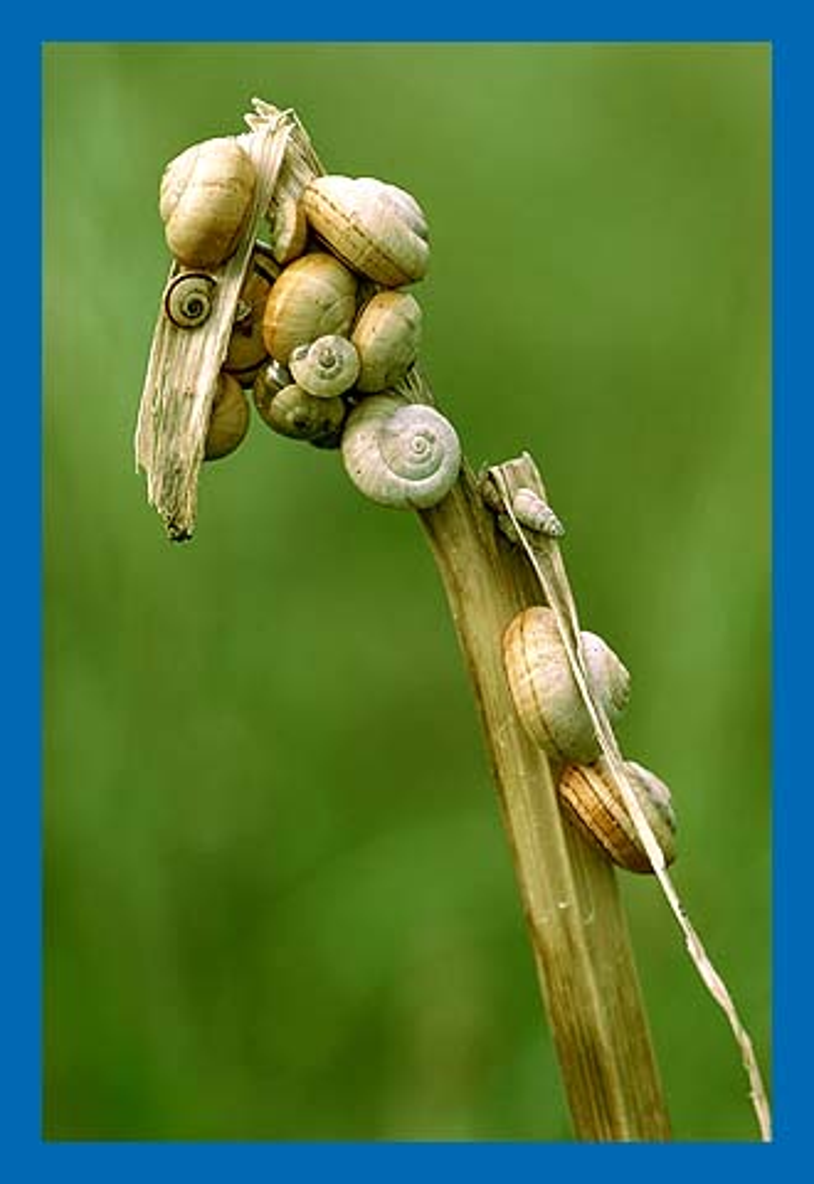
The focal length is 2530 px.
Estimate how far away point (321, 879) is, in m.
0.37
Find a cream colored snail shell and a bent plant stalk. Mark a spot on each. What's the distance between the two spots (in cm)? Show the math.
Cream colored snail shell: at (558, 684), depth ≈ 26.1 cm
Bent plant stalk: at (521, 765), depth ≈ 26.8 cm
Offset across the image ≈ 1.0 cm
Depth offset = 26.8 − 26.1 = 0.7 cm
Total distance = √(offset across the image² + depth offset²) = √(1.0² + 0.7²) = 1.2 cm
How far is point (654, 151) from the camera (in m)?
0.40
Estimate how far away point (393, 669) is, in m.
0.38
